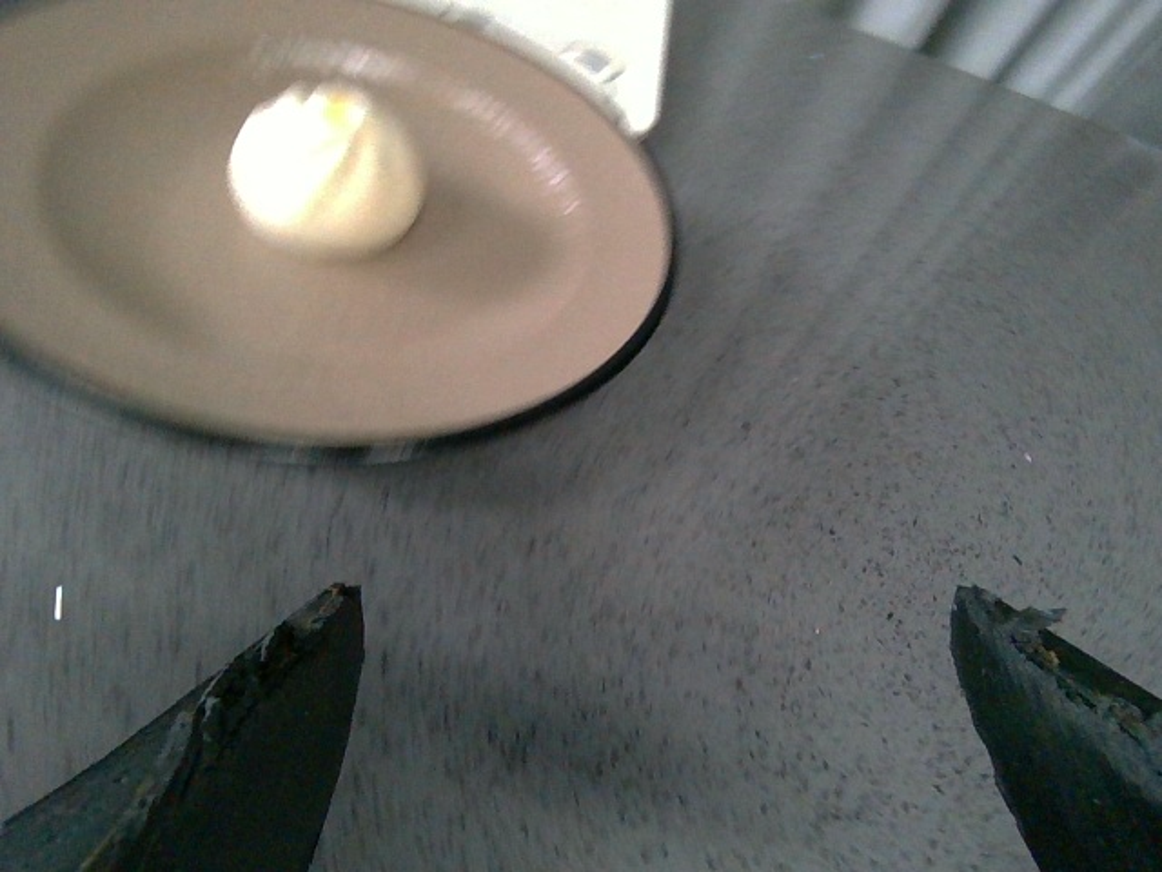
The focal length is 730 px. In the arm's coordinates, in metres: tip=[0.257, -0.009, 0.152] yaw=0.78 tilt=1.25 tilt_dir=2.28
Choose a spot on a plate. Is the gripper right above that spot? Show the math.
Plate: at (521, 286)
Spot straight below the gripper: (507, 816)
Gap right in the image ~ -0.014 m
Gap up in the image ~ 0.166 m
Image right, in the arm's axes = (cos(yaw), sin(yaw)) = (cos(0.78), sin(0.78)) = (0.711, 0.703)
Image up, in the arm's axes = (-sin(yaw), cos(yaw)) = (-0.703, 0.711)
Move = gap right * image right + gap up * image up = -0.014 * (0.711, 0.703) + 0.166 * (-0.703, 0.711) = (-0.127, 0.108) m
Goal = tip + move = (0.257, -0.009) + (-0.127, 0.108) = (0.130, 0.099) m
Length of the move = sqrt((-0.127)**2 + 0.108**2) = 0.167 m
Lined up (within 0.02 m)? 0.167 >= 0.02, so no
